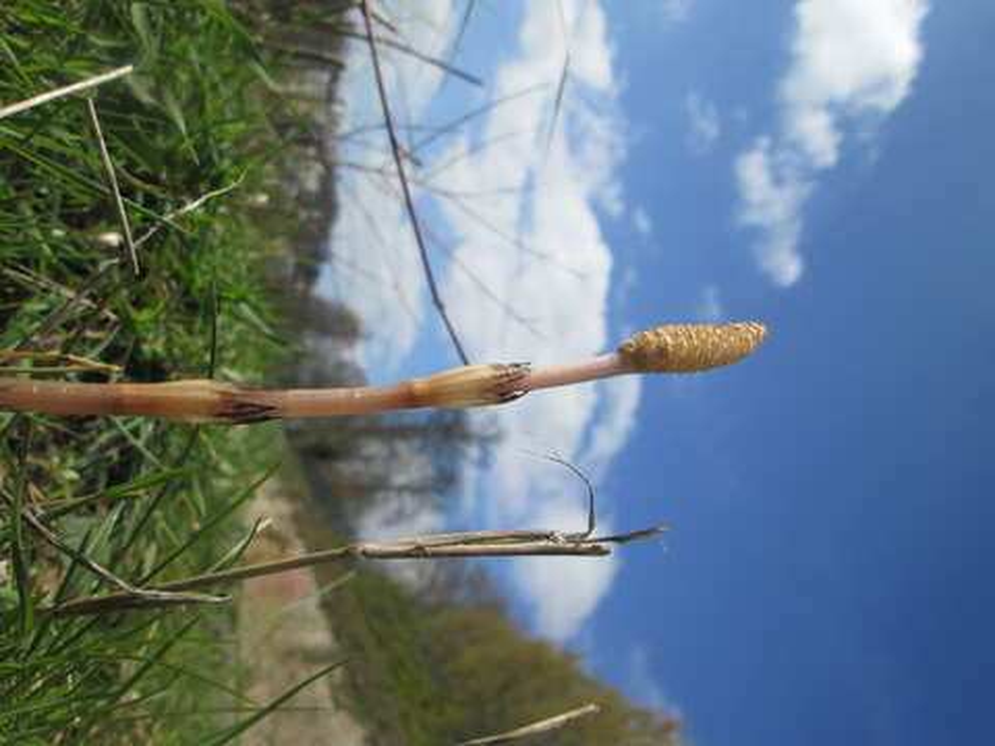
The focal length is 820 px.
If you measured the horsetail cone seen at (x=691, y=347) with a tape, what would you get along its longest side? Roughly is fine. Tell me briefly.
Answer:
Approximately 1 inch.
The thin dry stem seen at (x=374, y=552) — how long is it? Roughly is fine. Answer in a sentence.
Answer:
It's 5 inches long.
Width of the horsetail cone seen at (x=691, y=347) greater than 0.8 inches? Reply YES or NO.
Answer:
NO
